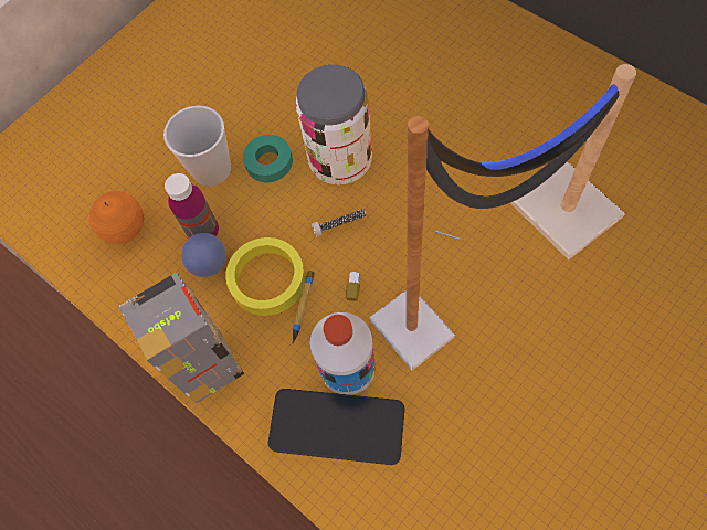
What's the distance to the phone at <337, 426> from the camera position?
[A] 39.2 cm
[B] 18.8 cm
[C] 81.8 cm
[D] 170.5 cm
[C]
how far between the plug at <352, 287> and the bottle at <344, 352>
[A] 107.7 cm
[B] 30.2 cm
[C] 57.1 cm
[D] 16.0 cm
[D]
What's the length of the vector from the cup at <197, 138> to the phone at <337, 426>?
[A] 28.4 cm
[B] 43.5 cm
[B]
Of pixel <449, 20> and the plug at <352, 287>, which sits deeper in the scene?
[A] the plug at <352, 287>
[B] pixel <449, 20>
[B]
